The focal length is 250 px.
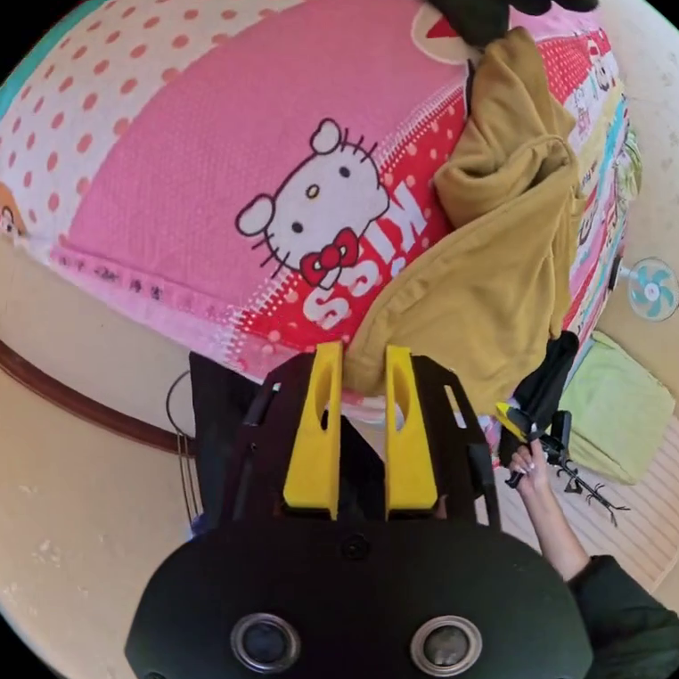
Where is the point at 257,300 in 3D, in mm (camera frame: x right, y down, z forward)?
(-48, -23, 144)

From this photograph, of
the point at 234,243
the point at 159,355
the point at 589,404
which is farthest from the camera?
the point at 589,404

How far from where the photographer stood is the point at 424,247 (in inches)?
6.89

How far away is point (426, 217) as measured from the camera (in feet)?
0.539

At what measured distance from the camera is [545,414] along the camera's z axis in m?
0.529

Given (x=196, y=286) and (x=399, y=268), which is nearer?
(x=196, y=286)

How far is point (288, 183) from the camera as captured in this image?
116mm

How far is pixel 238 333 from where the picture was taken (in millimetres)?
149

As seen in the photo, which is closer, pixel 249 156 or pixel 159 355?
pixel 249 156

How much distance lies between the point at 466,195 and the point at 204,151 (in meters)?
0.157

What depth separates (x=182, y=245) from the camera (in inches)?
4.26

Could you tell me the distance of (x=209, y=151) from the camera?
9.1 centimetres

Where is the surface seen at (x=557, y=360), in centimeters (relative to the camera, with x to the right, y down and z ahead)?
(54.9, 4.7, 48.2)

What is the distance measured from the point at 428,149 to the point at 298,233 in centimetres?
11.0

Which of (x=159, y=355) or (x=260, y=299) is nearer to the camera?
(x=260, y=299)

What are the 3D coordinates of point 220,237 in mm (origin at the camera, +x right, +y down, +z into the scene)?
(-61, -52, 116)

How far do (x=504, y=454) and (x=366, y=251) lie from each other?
2.299ft

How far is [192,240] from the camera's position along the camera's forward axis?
10.9 centimetres

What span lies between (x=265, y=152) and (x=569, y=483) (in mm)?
2687

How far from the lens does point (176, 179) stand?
3.56 inches

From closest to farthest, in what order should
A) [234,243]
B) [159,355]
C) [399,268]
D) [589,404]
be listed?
[234,243] < [399,268] < [159,355] < [589,404]

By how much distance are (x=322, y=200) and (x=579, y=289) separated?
0.815 m

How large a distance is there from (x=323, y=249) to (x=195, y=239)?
0.071 m
